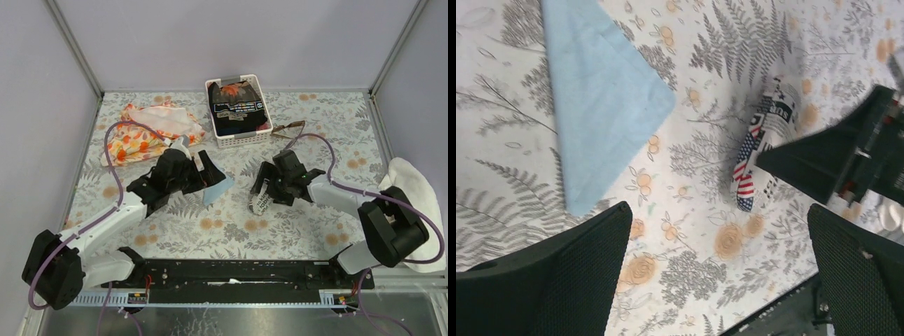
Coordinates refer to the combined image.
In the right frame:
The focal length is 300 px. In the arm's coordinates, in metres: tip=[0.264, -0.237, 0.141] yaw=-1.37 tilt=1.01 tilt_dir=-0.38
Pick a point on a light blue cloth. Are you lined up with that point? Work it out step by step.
Light blue cloth: at (602, 98)
Where the gripper would land if lowered vertically: (614, 182)
Error right in the picture: about -0.009 m
Error up in the picture: about 0.068 m
Picture right, in the arm's axes = (cos(yaw), sin(yaw)) = (cos(-1.37), sin(-1.37)) = (0.199, -0.980)
Picture up, in the arm's axes = (-sin(yaw), cos(yaw)) = (0.980, 0.199)
Move = error right * picture right + error up * picture up = -0.009 * (0.199, -0.980) + 0.068 * (0.980, 0.199) = (0.065, 0.022) m
Target = tip + move = (0.264, -0.237) + (0.065, 0.022) = (0.329, -0.215) m
Distance to move = sqrt(0.065^2 + 0.022^2) = 0.069 m
Lined up (within 0.02 m)? 0.069 >= 0.02, so no
